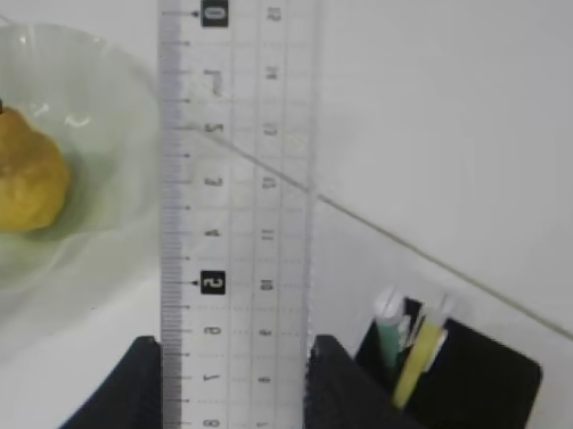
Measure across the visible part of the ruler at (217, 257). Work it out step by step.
True span ≈ 3.0 cm
Endpoints: (162, 257), (309, 257)
Span in the image = 309 − 162 = 147 px
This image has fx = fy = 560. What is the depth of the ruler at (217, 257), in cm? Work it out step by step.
Depth = focal length × true span / span in the image = 560 × 3.0 / 147 = 11.4 cm
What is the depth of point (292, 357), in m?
0.116
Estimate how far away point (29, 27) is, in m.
0.419
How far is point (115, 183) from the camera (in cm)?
40.9
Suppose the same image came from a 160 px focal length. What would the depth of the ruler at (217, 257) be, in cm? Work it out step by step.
Depth = focal length × true span / span in the image = 160 × 3.0 / 147 = 3.3 cm
